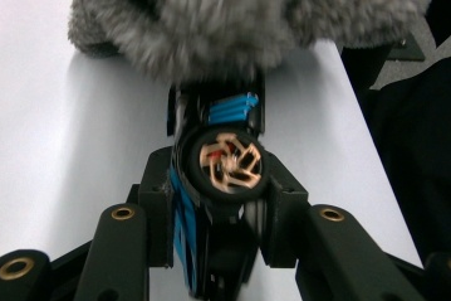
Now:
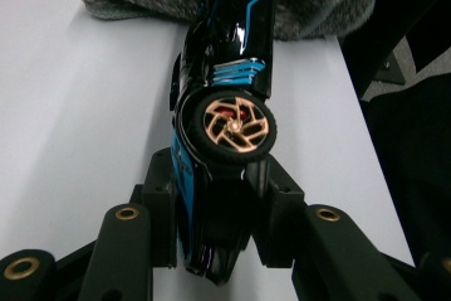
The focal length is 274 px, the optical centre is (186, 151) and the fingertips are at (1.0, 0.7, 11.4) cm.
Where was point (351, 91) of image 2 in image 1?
[349, 93]
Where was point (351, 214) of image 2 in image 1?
[355, 213]
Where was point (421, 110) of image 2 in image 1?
[433, 98]
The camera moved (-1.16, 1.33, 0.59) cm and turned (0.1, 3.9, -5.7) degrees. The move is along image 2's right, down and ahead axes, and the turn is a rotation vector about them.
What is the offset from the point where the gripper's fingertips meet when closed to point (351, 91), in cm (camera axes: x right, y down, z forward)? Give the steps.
Match in image 1: (349, 93)
Lens distortion: small
Without the rotation = (349, 93) rotated by (-0.1, -3.9, 5.7) degrees = (329, 111)
Shift in x = 329 − 351 = -22 px
Pixels from centre = 329 − 186 = 143 px
Depth = (focal length × move right − pixels from centre × move ahead) ÷ shift = (274 × (-1.16) − 143 × 0.59) ÷ (-22) = (-317.84 − 84.37) ÷ (-22) = -402.21 ÷ (-22) = 18.3 cm
Right of the camera = (x − centre x) × depth ÷ focal length = (351 − 186) × 18.3 ÷ 274 = 11.0 cm
Down from the camera = (y − centre y) × depth ÷ focal length = (91 − 151) × 18.3 ÷ 274 = -4.0 cm
Offset = (right, down, depth) − fingertips = (11.0, -4.0, 18.3) − (1.0, 0.7, 11.4) = (10.0, -4.7, 6.9) cm
Between the fingers? no
